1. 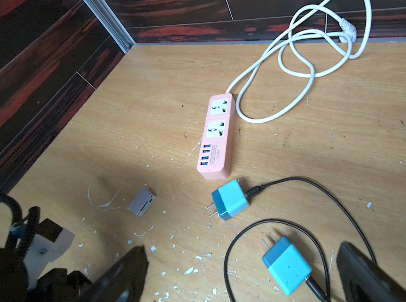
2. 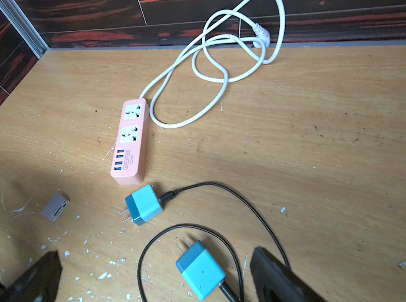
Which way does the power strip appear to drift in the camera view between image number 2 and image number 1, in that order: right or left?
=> right
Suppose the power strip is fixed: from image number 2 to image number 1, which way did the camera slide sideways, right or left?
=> left
